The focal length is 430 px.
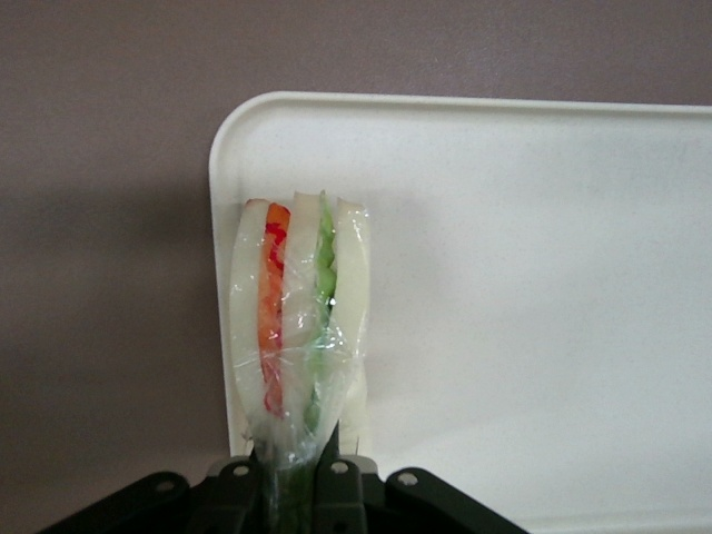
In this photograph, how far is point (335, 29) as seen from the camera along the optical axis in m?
0.191

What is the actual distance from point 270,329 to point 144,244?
11.7cm

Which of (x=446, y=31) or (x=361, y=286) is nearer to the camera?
(x=361, y=286)

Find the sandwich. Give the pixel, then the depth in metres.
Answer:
(298, 323), 0.127 metres

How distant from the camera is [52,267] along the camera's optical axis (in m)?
0.208

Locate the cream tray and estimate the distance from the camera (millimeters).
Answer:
[534,279], 231 millimeters

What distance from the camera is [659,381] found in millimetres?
255

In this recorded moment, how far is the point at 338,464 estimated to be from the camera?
0.115m

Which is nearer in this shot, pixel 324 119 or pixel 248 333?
pixel 248 333

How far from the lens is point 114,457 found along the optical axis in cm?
23.9

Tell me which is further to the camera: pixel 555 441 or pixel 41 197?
pixel 555 441

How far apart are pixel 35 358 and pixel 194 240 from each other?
0.342 ft

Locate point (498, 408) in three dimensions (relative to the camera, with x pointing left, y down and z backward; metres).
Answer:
(-0.081, 0.079, -0.250)

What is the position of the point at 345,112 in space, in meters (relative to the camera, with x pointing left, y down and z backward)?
(0.006, -0.074, -0.200)

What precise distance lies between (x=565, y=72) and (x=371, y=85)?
9.4 cm

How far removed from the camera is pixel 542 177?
0.216m

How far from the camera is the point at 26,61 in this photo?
184 mm

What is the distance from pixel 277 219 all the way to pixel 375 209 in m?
0.079

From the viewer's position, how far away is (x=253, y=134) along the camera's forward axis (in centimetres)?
19.8
